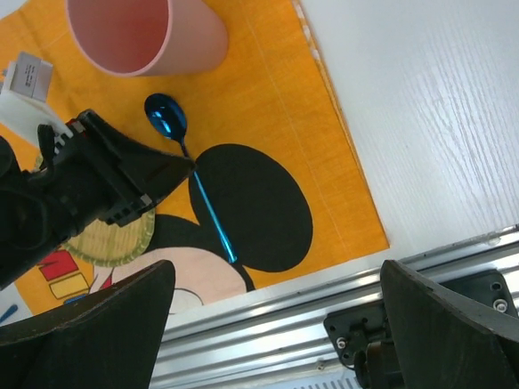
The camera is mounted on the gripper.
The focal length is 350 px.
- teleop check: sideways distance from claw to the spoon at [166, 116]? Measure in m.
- left: 0.122 m
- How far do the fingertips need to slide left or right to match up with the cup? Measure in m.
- left: 0.128 m
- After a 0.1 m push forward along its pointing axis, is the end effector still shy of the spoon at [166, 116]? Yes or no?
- yes
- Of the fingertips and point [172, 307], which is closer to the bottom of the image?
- point [172, 307]
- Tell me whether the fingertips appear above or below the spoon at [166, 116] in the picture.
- below
